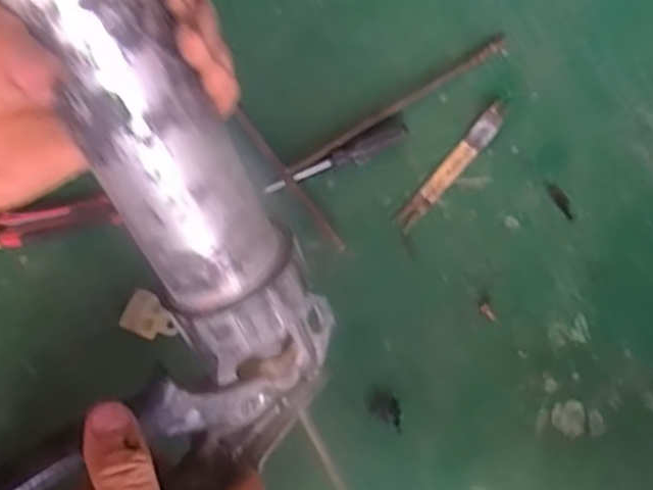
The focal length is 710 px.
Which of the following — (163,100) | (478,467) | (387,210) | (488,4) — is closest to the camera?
(163,100)

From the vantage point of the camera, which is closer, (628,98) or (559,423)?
(559,423)

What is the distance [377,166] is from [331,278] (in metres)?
0.13

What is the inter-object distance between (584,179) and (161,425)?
57.2cm

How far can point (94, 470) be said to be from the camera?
0.27m

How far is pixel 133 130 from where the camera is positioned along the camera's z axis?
244 mm

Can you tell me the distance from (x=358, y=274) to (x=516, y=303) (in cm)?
15.5

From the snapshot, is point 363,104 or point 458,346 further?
point 363,104

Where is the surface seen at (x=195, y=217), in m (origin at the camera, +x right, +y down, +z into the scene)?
(-0.051, -0.010, 0.273)

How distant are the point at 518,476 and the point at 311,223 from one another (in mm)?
300

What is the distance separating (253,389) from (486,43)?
0.56 metres

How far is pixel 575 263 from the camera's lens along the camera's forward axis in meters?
0.72

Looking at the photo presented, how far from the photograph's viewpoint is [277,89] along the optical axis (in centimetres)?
75.8

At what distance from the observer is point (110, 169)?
10.05 inches

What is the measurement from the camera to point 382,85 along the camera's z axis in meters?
0.78

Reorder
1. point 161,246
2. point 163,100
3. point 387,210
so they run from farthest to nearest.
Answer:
1. point 387,210
2. point 161,246
3. point 163,100

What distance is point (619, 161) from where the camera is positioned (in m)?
0.76

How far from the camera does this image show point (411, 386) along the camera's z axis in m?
0.67

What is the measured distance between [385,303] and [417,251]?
0.203 feet

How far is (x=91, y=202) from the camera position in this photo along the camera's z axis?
2.208 ft

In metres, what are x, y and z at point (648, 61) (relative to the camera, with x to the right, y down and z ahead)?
(0.351, -0.200, 0.802)

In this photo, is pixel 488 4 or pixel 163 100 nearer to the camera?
pixel 163 100

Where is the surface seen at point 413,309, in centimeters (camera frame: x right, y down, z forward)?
(8.3, 6.2, 69.1)
